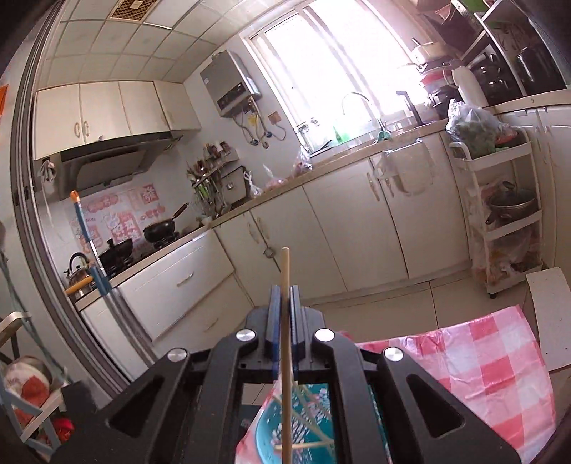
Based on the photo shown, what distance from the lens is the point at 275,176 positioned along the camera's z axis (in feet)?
5.135

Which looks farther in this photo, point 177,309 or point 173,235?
point 173,235

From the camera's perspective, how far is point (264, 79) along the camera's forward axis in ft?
4.603

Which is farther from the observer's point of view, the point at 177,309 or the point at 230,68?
the point at 230,68

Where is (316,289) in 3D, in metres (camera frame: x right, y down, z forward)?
(0.192, 0.315, 1.333)

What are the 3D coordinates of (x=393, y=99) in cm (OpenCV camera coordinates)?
(76.1, -98.3, 117.3)

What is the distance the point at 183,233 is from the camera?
1783 mm

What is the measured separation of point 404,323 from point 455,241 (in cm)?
48.1

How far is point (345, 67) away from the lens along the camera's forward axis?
3.947 feet

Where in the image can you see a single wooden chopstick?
(285, 271)

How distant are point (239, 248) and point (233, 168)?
78.1 centimetres

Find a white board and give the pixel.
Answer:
(549, 313)

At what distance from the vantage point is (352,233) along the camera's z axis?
1088mm

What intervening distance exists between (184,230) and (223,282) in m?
0.744

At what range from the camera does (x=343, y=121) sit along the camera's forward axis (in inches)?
55.09

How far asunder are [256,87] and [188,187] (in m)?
1.124

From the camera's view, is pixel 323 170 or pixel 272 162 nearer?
pixel 323 170

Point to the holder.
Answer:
[313,428]

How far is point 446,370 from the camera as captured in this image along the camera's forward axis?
0.231 m

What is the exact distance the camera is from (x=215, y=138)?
1772mm
